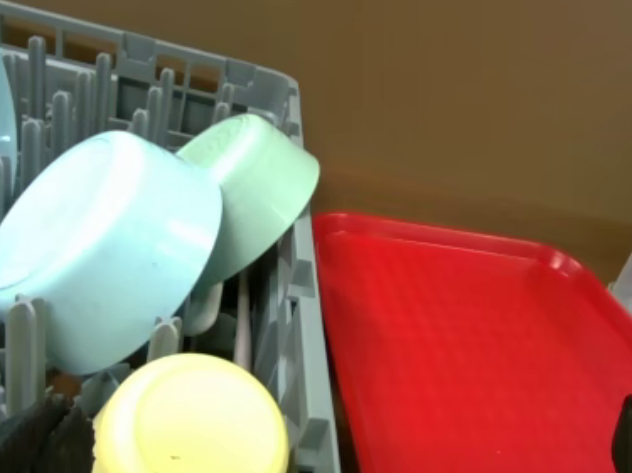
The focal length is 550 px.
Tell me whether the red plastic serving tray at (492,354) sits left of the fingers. No.
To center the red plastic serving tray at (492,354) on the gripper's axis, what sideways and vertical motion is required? 4.1 in right / 7.4 in down.
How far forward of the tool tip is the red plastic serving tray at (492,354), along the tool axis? 10.0 in.
